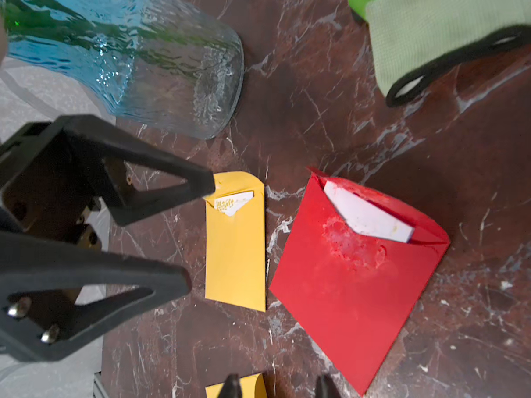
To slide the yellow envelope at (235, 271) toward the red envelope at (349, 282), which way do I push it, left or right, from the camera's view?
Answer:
Right
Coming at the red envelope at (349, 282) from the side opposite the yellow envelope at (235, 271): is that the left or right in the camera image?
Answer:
Right
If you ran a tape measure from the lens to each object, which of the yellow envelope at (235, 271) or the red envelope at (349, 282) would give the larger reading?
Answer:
The yellow envelope
